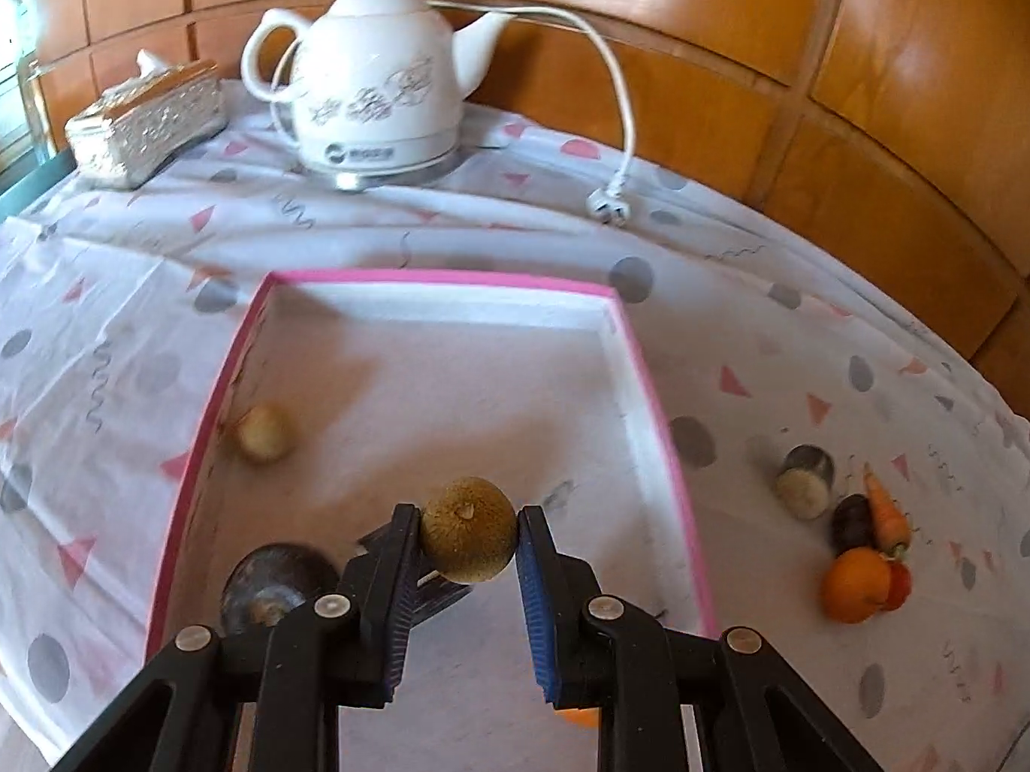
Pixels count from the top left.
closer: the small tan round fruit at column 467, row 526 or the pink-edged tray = The small tan round fruit
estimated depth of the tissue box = 33 cm
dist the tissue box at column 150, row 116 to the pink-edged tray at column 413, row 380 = 43 cm
